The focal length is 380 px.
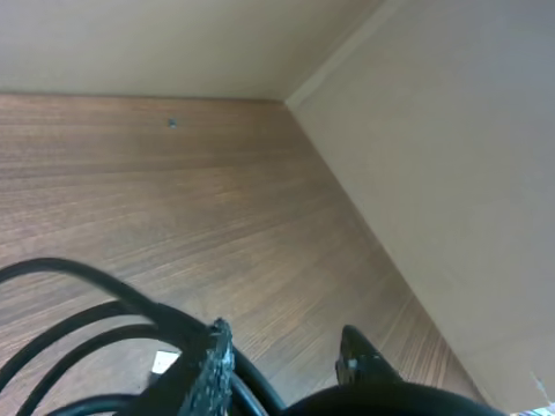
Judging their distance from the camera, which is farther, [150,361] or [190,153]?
[190,153]

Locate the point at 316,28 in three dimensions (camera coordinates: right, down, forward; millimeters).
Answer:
(68, -312, 648)

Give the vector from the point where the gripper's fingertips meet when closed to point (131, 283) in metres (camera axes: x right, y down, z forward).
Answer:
(-0.151, 0.043, 0.290)

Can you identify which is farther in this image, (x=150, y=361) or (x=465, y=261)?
(x=465, y=261)

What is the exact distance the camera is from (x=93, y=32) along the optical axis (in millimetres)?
410

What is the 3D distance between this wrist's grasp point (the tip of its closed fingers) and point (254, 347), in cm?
37.3

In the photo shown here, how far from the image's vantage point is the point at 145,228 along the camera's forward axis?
1.419 ft

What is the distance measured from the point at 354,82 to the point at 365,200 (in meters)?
0.243

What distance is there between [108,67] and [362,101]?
0.477 m

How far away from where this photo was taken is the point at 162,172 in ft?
1.626

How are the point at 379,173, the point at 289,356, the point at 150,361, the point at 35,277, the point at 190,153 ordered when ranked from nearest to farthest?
the point at 35,277 → the point at 150,361 → the point at 289,356 → the point at 190,153 → the point at 379,173

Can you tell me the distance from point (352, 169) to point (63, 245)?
22.79 inches

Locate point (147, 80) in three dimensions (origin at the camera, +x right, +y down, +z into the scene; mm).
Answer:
(-181, -178, 528)

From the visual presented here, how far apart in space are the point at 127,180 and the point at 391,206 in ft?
1.706

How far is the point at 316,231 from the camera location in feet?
2.165

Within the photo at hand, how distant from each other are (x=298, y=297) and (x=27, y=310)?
1.085 feet

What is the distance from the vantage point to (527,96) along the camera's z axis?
1.964ft

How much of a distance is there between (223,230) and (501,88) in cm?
51.7

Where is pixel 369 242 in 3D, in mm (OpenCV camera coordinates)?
(190, 71, 769)

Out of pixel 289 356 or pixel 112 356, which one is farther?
pixel 289 356

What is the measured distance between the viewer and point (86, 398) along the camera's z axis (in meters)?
0.308

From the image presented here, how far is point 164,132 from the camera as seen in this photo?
21.25 inches

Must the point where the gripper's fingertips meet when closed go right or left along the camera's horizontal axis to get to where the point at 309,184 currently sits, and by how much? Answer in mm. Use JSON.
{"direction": "right", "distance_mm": 61}

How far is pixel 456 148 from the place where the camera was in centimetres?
67.5

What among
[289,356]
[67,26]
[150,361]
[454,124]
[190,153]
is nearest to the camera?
[150,361]

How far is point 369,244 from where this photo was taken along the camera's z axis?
763mm

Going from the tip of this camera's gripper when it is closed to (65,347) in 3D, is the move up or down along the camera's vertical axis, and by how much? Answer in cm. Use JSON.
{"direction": "down", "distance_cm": 8.3}
